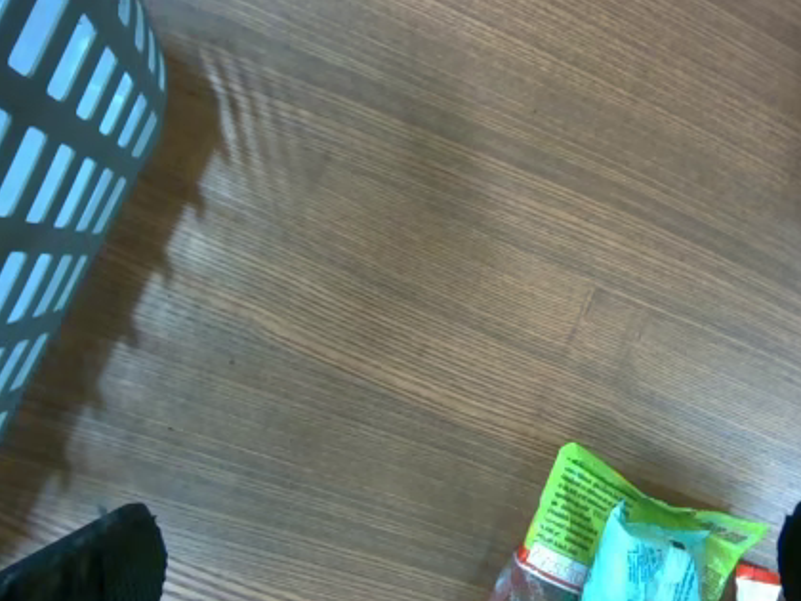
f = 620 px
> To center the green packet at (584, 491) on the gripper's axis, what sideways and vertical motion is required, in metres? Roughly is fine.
0.06 metres to the right / 0.16 metres down
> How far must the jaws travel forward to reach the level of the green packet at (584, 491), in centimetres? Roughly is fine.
19 centimetres
